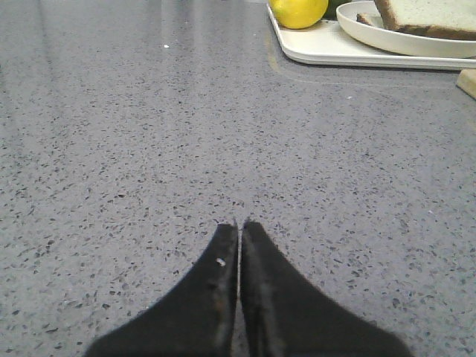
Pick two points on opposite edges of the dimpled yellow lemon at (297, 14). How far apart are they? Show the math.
True size: about 6.5 cm
Endpoints: (274, 14), (323, 14)
Size in the image = 323 - 274 = 49 px
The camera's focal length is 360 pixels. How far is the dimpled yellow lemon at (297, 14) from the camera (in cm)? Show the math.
Distance = focal length * true size / size in the image = 360 * 6.5 / 49 = 47.8 cm
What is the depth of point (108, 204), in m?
0.195
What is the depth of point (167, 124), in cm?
27.0
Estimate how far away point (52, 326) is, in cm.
13.9
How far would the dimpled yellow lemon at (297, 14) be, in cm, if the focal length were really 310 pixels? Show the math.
Distance = focal length * true size / size in the image = 310 * 6.5 / 49 = 41.1 cm
